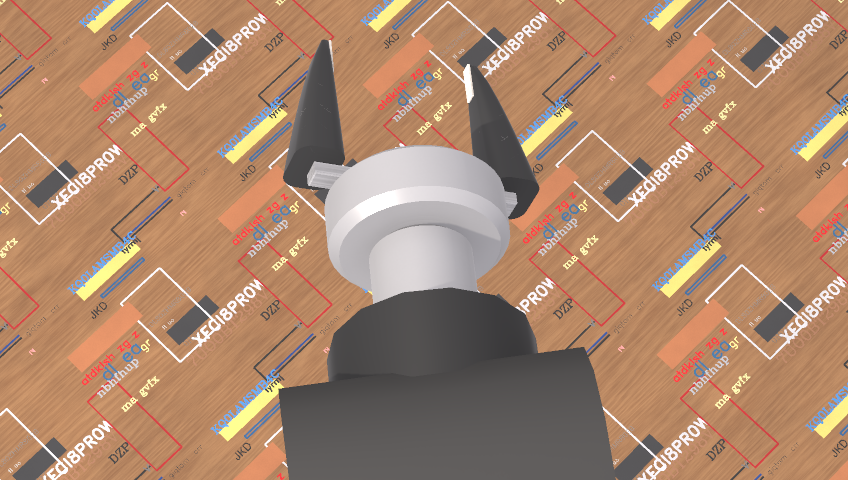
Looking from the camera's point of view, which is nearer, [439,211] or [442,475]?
[442,475]

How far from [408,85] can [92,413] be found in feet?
1.202

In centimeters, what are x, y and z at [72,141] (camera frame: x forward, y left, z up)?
(211.0, 28.1, 7.9)

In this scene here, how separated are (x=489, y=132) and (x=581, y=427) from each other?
0.189m

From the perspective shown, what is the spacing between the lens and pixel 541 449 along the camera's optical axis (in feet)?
3.008

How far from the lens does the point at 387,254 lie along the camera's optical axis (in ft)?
3.319

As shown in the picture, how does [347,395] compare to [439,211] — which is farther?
[439,211]

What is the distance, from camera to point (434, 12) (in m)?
2.149

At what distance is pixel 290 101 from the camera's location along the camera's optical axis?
2122 millimetres

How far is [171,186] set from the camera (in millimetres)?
2097

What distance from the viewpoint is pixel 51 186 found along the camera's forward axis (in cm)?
209.7

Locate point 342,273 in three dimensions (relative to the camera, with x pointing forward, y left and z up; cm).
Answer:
(104.2, 3.2, -1.3)

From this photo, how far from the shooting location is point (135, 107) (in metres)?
2.120

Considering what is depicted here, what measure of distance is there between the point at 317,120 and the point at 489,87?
88 millimetres

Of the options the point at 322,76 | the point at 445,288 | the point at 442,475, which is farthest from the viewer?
the point at 322,76

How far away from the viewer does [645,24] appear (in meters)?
2.146

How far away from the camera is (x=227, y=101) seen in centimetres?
212.2

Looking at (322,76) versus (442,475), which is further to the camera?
(322,76)

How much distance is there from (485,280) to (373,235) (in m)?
1.053

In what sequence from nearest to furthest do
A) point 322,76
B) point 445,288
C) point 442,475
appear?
point 442,475 < point 445,288 < point 322,76

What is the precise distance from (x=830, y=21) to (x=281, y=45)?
17.57 inches

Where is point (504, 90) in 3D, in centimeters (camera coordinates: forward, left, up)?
(212.6, -6.5, 12.0)

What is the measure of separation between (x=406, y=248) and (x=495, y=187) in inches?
1.80
